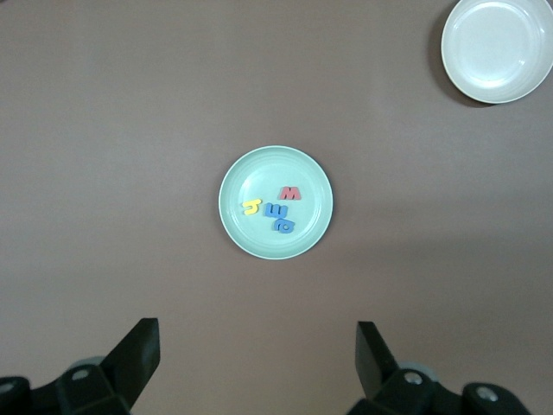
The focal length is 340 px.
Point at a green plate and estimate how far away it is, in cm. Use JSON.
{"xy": [250, 238], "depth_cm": 60.8}
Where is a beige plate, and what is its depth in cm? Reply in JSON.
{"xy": [498, 53], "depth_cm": 58.2}
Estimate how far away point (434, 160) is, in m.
0.608
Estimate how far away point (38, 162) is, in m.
0.606
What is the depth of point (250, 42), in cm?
58.9
